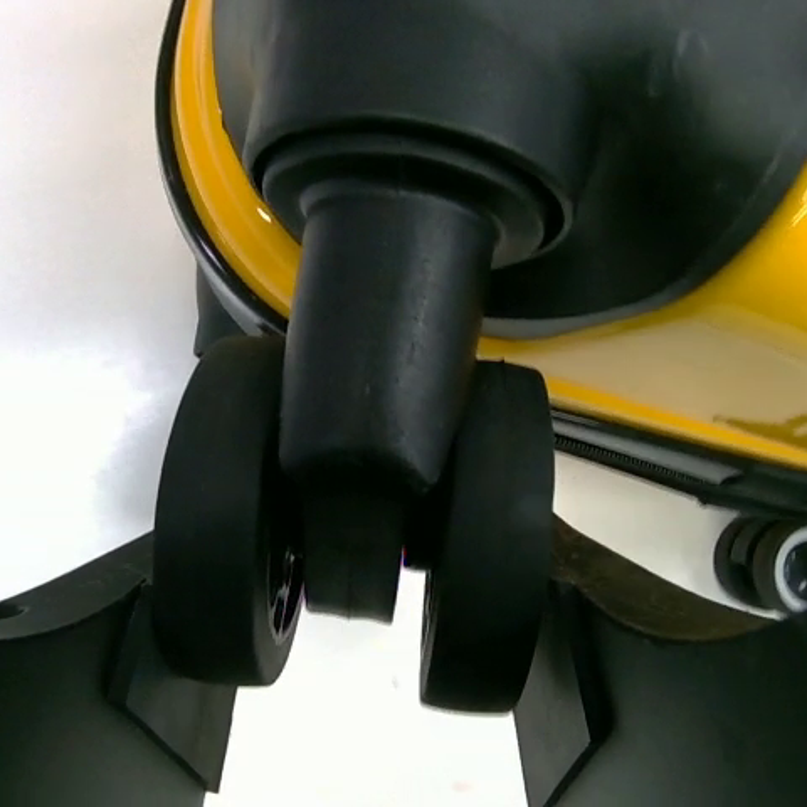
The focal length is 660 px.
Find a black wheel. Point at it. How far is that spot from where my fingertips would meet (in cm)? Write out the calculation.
Where the fingertips would meet: pixel (375, 484), depth ≈ 14.9 cm
Black wheel: pixel (226, 520), depth ≈ 8.1 cm
Ahead = object depth - fingertip depth = 8.1 - 14.9 = -6.8 cm
Right of the fingertips ≈ -1.6 cm
Down from the fingertips ≈ -0.3 cm
Straight-line distance = √(ahead² + right² + down²) = √((-6.8)² + (-1.6)² + (-0.3)²) = 7.0 cm
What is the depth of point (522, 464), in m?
0.088
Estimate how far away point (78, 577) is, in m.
0.085
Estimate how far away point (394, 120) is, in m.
0.073
